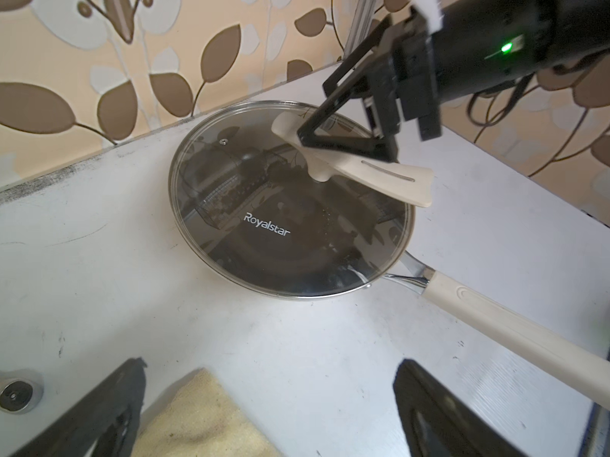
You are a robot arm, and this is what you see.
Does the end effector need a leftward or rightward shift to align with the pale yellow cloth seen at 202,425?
Should be left.
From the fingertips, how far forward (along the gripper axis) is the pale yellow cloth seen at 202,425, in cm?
About 8.0 cm.
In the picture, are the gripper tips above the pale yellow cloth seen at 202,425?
Yes.
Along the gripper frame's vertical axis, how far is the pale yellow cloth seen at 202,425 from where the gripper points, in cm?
Shift 19.2 cm down.
